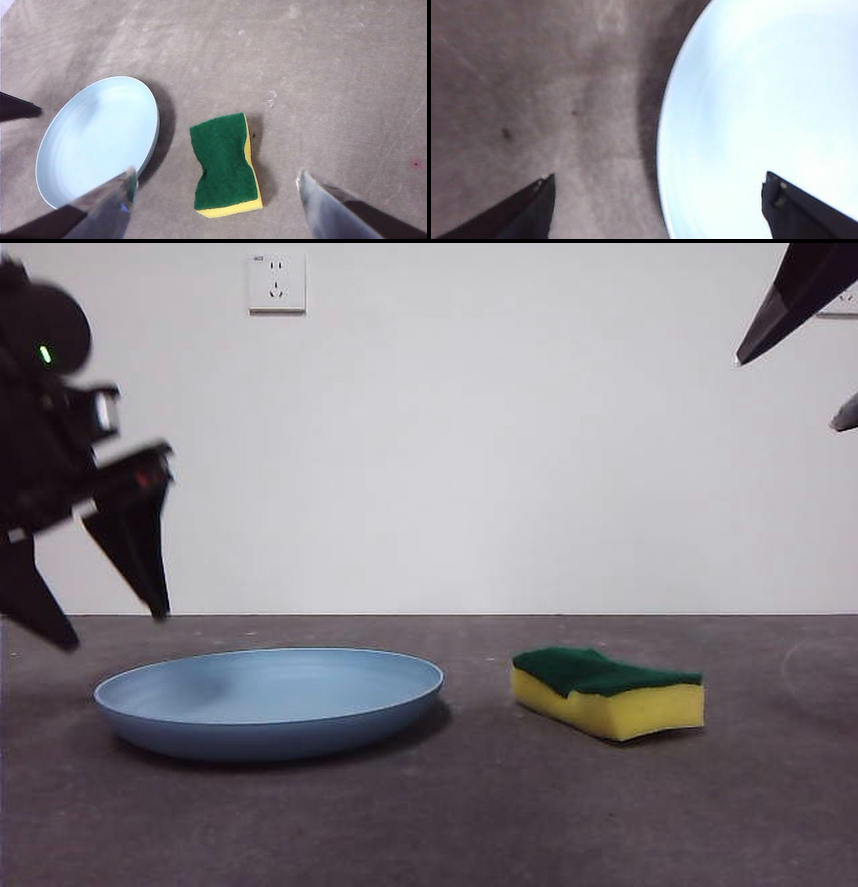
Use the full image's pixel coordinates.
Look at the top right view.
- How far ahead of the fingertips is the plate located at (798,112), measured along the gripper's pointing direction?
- 8.3 centimeters.
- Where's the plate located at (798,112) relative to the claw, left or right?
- Right.
